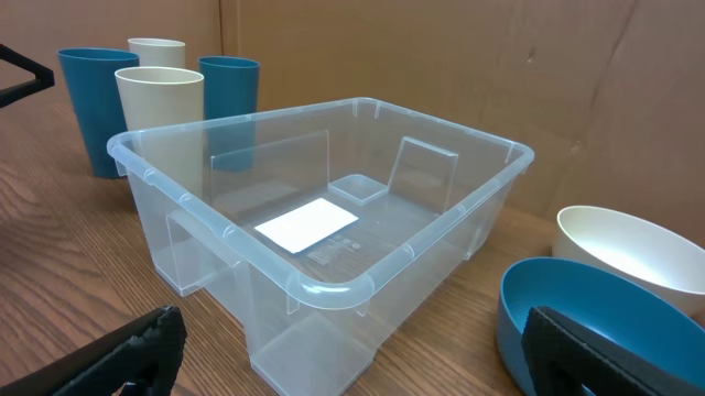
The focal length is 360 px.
How far must the end effector move forward until its tips are level with the blue bowl near x=596, y=297? I need it in cm. Tell me briefly.
Answer:
20.4cm forward.
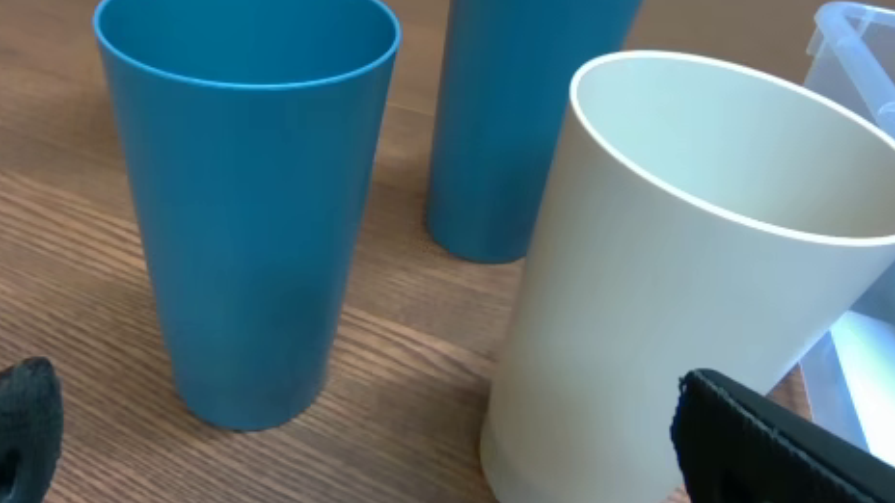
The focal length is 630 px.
How far must the end effector move forward until its tips are level with the light blue cup near x=249, y=49? I need it in cm. Tell me briefly.
Answer:
16.1cm forward.
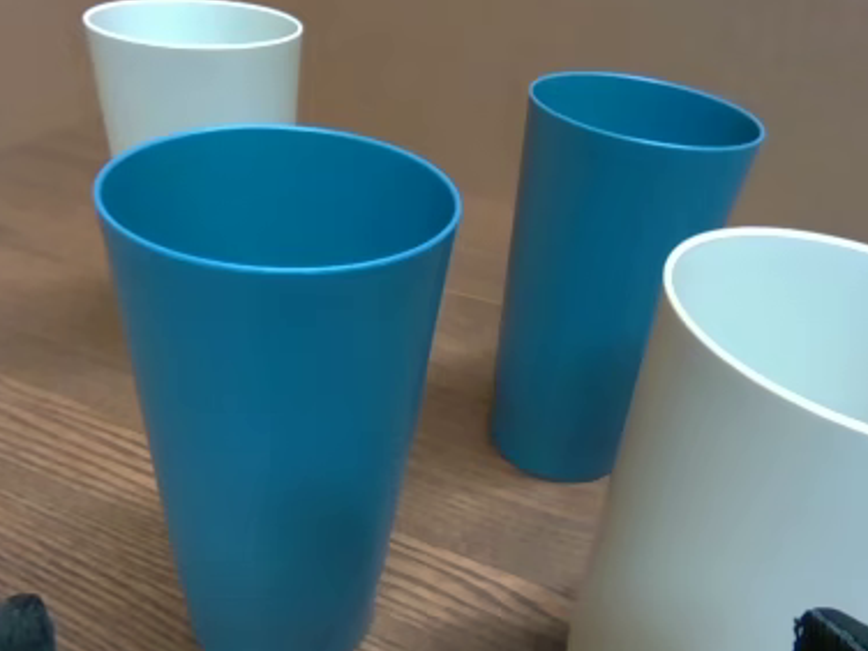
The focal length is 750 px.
How far must the end effector move forward until its tips are level with the light blue cup near x=280, y=225? I need it in cm. Tell me briefly.
Answer:
16.3cm forward.
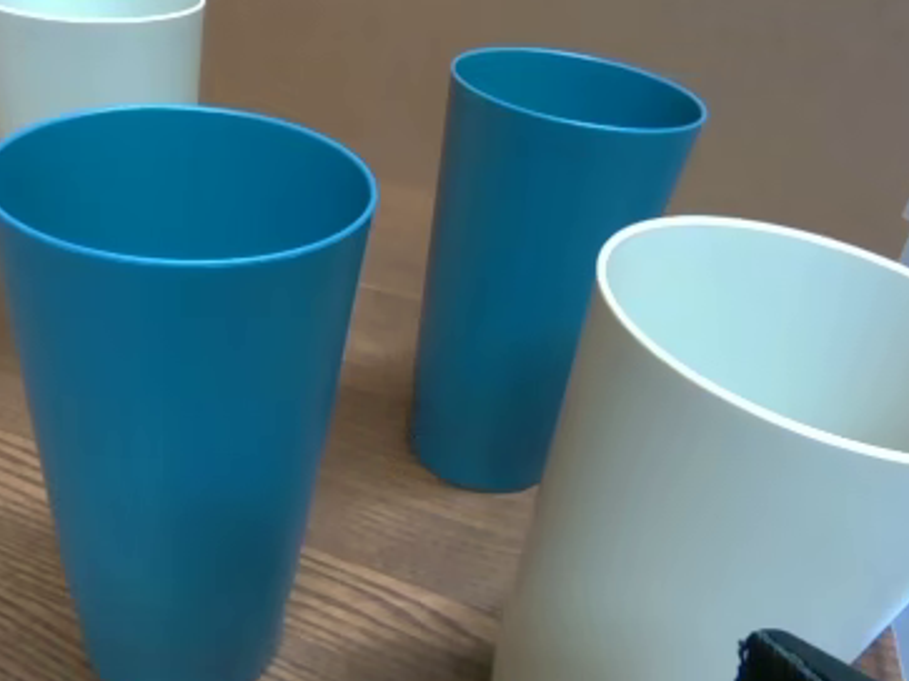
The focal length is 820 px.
How far must the end effector move forward until its tips are level with the blue cup near x=181, y=214? I need it in cm. Tell me briefly.
Answer:
16.1cm forward.
